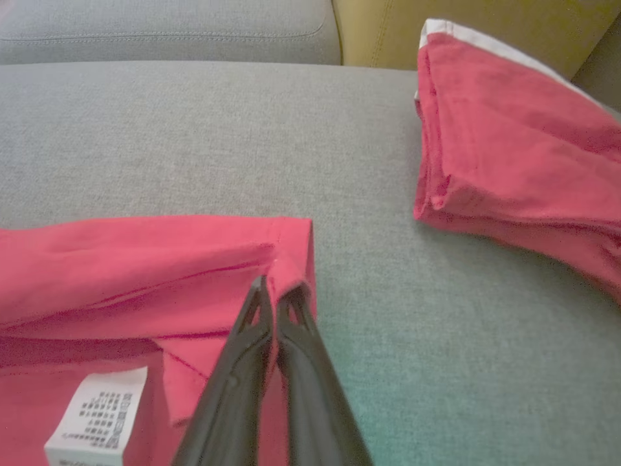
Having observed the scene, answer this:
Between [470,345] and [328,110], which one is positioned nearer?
[470,345]

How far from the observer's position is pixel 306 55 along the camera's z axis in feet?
1.621

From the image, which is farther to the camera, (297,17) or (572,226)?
(297,17)

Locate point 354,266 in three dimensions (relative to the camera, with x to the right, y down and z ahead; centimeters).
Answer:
(2.3, 1.8, 17.4)

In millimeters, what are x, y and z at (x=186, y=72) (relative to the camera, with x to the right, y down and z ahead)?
(-116, -150, 298)

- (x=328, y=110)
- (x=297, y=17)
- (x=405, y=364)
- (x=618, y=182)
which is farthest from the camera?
(x=297, y=17)

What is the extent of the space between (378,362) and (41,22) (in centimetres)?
63.9

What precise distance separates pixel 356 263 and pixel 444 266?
1.91 inches

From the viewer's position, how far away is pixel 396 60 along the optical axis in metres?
0.450

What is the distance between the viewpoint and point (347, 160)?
226 mm

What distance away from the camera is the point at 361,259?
7.01 inches

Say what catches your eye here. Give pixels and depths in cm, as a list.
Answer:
- folded red garment [529, 168]: 17.1 cm

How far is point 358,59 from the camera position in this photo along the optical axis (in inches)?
19.22

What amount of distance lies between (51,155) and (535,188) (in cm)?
28.7

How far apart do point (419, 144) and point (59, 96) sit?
29.3 cm

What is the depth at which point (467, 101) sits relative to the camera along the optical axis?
196 millimetres

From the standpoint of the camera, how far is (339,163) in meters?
0.223

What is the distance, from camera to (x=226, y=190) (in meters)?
0.195
